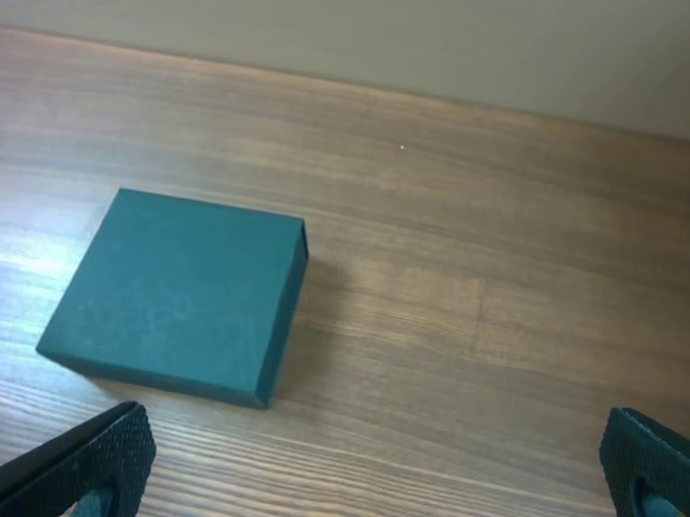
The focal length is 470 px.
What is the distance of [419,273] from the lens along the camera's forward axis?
551 mm

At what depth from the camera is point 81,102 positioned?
0.681 meters

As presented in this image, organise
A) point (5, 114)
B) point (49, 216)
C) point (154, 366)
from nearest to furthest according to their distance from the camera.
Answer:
point (154, 366)
point (49, 216)
point (5, 114)

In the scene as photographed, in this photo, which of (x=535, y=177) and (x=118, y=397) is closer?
(x=118, y=397)

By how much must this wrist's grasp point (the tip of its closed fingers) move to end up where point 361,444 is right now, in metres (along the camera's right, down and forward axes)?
(0.010, 0.150, 0.368)

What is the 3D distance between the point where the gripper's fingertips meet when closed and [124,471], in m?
0.048

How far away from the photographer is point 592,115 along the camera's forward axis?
651 mm

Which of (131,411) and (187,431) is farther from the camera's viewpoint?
(187,431)

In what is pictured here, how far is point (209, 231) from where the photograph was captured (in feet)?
1.576

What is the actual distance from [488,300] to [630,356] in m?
0.169

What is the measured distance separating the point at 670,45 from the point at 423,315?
1.460 ft

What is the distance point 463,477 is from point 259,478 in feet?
0.645

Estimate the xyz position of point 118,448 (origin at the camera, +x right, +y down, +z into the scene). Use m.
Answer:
(-0.040, 0.034, 0.086)

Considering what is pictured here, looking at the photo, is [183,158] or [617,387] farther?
[183,158]

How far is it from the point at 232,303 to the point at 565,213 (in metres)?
0.433

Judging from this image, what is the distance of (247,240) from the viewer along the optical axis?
1.562 ft

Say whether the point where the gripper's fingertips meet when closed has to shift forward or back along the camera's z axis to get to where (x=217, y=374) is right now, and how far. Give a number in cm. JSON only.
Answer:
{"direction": "forward", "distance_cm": 32.2}

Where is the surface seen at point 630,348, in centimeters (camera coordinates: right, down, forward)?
(32.4, 10.2, 50.5)

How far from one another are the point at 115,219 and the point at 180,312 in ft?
0.428

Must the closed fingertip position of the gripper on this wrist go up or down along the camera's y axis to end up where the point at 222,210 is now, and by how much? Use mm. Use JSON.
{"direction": "up", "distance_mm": 84}

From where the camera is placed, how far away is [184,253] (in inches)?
18.47

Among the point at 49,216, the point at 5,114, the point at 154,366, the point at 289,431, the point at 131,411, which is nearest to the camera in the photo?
the point at 131,411

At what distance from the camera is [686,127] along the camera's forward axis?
63.1cm

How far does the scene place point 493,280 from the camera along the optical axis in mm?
546

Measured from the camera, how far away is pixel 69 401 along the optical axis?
0.486 m

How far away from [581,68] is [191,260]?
54.0cm

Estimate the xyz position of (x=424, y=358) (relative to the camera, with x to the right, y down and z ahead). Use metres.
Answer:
(0.088, 0.109, 0.503)
